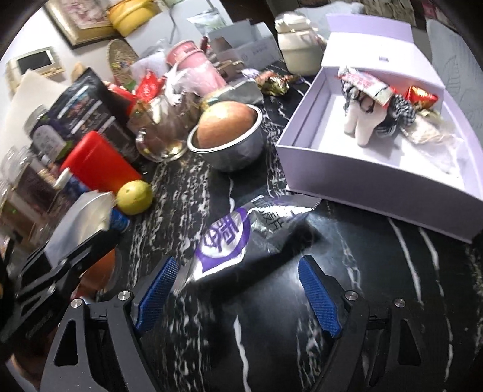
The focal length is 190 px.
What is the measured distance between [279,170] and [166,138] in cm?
22.1

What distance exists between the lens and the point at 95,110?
0.252 m

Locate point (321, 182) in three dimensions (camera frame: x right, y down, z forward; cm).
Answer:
(7.3, -2.0, 15.0)

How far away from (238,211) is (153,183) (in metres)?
0.233

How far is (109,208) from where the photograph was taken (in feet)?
0.379

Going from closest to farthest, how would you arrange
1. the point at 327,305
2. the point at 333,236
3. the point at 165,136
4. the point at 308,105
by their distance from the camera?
1. the point at 327,305
2. the point at 333,236
3. the point at 308,105
4. the point at 165,136

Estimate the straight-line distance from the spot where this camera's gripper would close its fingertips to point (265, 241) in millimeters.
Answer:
23

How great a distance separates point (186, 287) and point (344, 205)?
17.4cm

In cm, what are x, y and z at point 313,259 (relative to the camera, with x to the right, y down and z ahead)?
(4.8, 3.4, 10.8)

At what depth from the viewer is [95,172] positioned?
22.8 centimetres

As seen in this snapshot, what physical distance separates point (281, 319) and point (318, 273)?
6.1 cm

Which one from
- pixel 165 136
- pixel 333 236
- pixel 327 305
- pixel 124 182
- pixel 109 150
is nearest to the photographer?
pixel 327 305

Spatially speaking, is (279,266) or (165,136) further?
(165,136)

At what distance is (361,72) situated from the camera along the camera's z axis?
0.166 meters

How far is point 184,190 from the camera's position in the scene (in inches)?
10.32

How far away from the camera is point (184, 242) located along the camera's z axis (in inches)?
8.17

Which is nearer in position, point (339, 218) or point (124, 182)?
point (339, 218)

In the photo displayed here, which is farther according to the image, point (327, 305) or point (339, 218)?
point (339, 218)

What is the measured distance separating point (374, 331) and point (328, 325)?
0.076 metres

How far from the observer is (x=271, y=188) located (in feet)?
0.655

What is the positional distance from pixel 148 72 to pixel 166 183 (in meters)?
0.365

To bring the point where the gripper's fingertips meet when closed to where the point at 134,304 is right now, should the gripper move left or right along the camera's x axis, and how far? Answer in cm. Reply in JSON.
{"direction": "left", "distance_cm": 4.8}

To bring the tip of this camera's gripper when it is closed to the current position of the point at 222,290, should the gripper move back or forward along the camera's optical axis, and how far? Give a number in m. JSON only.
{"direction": "forward", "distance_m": 0.028}

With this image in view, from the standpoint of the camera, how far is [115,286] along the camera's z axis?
0.703ft

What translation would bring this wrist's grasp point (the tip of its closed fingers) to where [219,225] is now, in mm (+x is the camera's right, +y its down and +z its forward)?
(-16, -20, 23)

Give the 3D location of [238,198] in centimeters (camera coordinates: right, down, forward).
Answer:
(0.1, -0.8, 21.1)

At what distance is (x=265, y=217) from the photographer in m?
0.136
